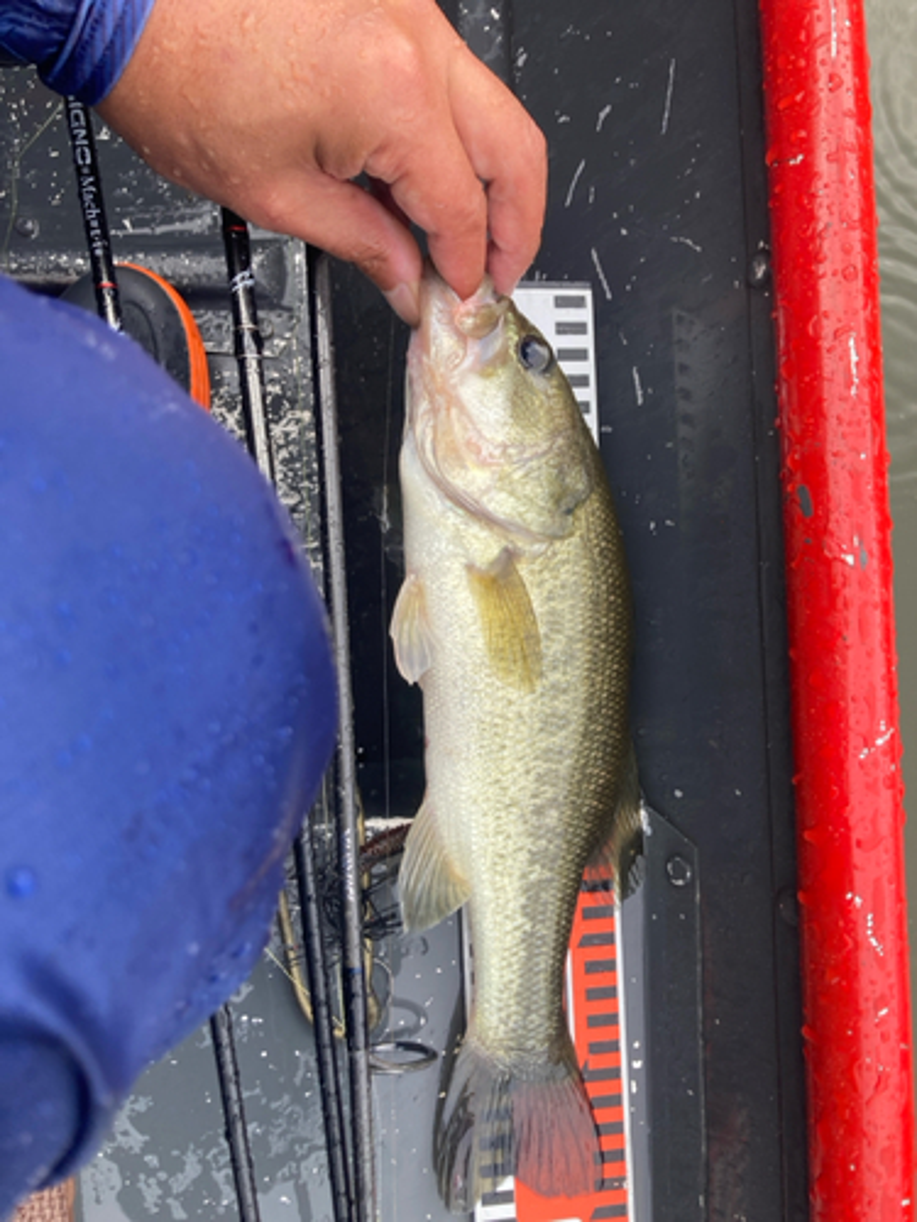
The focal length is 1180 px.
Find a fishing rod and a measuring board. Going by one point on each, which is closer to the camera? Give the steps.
Fishing rod: at (248, 340), depth ≈ 39.4 cm
Measuring board: at (566, 336), depth ≈ 51.0 cm
Compare the depths: 39.4 < 51.0
Answer: fishing rod
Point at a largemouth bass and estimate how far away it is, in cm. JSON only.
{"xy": [509, 717], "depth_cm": 44.6}
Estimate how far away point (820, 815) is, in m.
0.454
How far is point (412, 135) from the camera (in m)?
0.354
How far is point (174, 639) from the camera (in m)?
0.213
